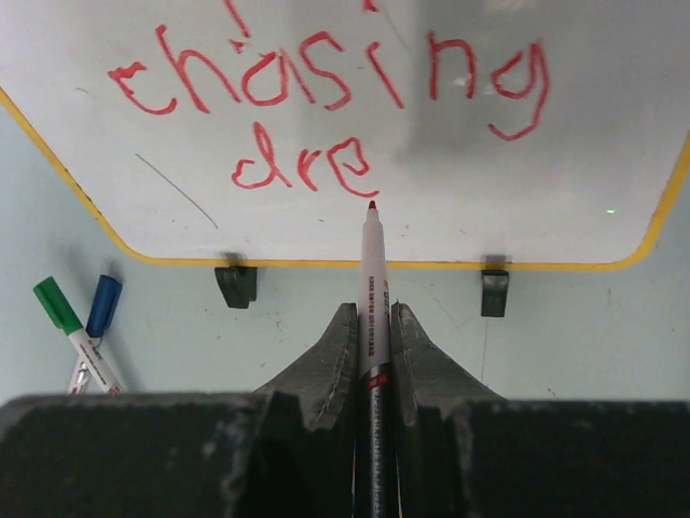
Operator: distance from camera to the surface at [209, 69]? Measure in millimeters.
Robot: The surface at [209, 69] sits about 192 millimeters away.
Operator: distance from camera to the surface at [206, 111]? Measure in millimeters.
Robot: The surface at [206, 111] sits about 208 millimeters away.
Operator: distance from camera to the surface at [432, 319]? Measure in millimeters.
Robot: The surface at [432, 319] sits about 276 millimeters away.
Operator: distance from camera to the surface at [164, 326]? Measure in millimeters.
Robot: The surface at [164, 326] sits about 320 millimeters away.
